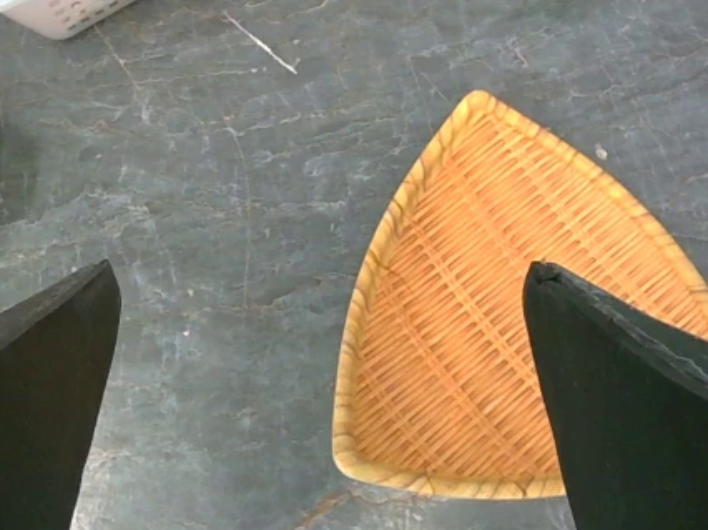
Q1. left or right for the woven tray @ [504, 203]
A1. right

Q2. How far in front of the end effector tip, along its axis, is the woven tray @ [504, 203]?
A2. 18.2 cm

